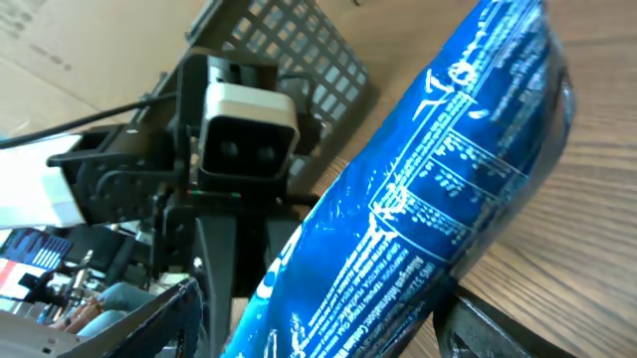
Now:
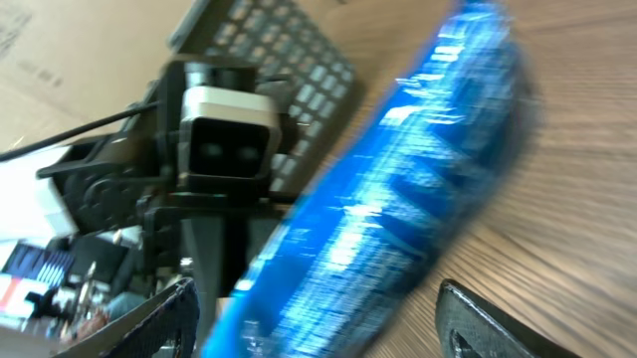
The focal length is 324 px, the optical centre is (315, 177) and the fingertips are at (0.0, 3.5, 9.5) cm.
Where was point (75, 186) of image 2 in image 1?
[86, 176]
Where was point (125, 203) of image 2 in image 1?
[137, 196]
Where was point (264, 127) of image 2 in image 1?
[285, 127]
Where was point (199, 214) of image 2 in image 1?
[213, 213]
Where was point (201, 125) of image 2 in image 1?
[220, 123]
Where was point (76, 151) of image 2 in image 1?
[88, 140]
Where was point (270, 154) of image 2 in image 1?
[288, 155]
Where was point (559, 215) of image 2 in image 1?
[576, 234]
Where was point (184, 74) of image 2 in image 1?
[206, 69]
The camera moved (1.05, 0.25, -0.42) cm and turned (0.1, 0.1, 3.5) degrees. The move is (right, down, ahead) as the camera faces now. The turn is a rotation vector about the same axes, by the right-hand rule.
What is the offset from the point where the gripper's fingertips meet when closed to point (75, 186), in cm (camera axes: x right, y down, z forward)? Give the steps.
In image 1: (86, 176)
Lens distortion: small, but the point shifts too little to triangulate reliably
Depth ≈ 21.9 cm
Right of the camera ≈ -16.5 cm
Down from the camera ≈ 0.6 cm
Offset = (right, down, depth) - fingertips = (-16.5, 0.6, 21.9) - (0.0, 3.5, 9.5) = (-16.5, -2.9, 12.4) cm
Would the fingertips close on that exact spot? no
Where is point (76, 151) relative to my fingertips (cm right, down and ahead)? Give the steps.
In image 1: (88, 140)
Lens distortion: small
Corrected for the turn = (88, 140) rotated by (-0.1, -0.1, -3.5) degrees = (85, 154)
Disparity in x = 85 - 76 = 9 px, too small to triangulate
Depth ≈ 24.1 cm
Right of the camera ≈ -18.1 cm
Down from the camera ≈ -1.9 cm
Offset = (right, down, depth) - fingertips = (-18.1, -1.9, 24.1) - (0.0, 3.5, 9.5) = (-18.1, -5.4, 14.6) cm
Would the fingertips close on that exact spot? no
